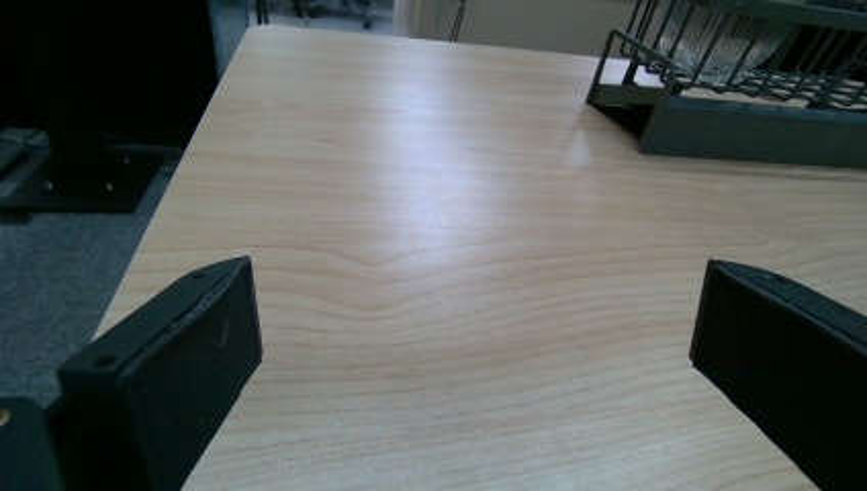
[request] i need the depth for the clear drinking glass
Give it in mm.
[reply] 280
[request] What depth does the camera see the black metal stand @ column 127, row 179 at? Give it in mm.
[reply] 1199
